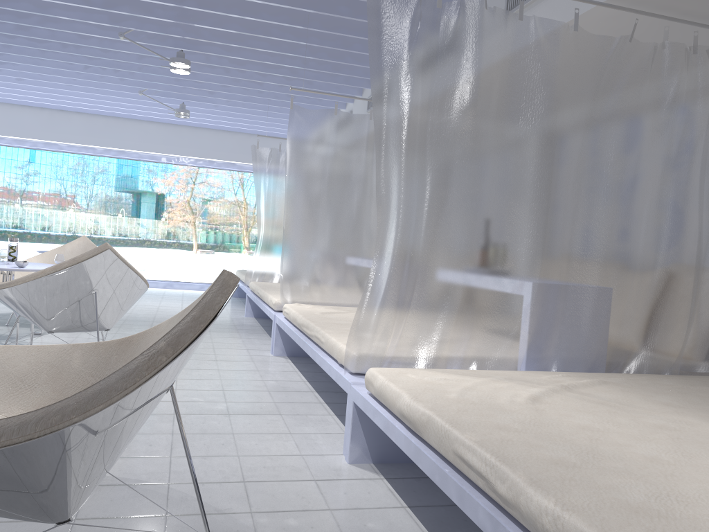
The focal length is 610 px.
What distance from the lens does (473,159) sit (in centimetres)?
250

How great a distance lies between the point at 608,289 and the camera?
271 centimetres

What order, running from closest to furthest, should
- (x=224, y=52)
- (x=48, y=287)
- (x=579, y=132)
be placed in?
(x=579, y=132)
(x=48, y=287)
(x=224, y=52)

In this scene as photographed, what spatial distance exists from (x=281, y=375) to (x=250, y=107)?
467cm

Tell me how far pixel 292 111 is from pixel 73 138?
5535 millimetres

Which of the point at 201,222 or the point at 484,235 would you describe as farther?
the point at 201,222

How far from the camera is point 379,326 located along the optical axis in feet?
7.96

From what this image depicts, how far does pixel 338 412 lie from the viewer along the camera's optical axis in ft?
10.2

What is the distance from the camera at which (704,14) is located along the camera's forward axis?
2.75 metres

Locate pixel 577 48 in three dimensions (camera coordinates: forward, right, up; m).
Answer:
(2.63, 0.96, 0.93)

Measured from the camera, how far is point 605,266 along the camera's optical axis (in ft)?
8.87

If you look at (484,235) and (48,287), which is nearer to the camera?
(484,235)

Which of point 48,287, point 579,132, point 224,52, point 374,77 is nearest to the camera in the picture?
point 374,77

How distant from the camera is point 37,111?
8.59 meters

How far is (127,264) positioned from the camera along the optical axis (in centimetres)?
358

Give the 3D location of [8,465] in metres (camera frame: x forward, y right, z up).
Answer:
(1.07, -0.60, -0.35)

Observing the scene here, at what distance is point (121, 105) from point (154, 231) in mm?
3020

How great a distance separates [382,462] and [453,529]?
1.87ft

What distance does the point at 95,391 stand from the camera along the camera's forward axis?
1128 millimetres

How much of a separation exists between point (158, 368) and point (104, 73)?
20.2 ft

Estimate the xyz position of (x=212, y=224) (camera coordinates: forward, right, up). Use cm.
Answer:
(1102, -254, 75)

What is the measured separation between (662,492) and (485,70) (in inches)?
69.5

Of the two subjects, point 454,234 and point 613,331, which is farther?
point 613,331
